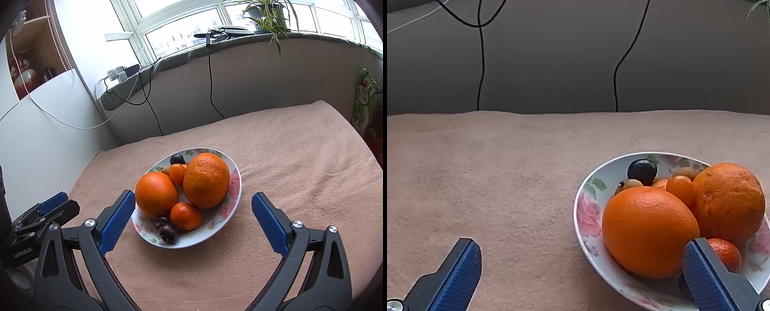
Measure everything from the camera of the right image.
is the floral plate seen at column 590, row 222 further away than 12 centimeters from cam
Yes
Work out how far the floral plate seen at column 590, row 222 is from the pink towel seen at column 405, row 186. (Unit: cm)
18.8 centimeters
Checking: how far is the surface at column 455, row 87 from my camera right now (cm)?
50.6 centimeters
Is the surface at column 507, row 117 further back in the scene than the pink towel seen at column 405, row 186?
Yes
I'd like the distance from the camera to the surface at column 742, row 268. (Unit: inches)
9.1 inches
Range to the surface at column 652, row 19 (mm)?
497 millimeters
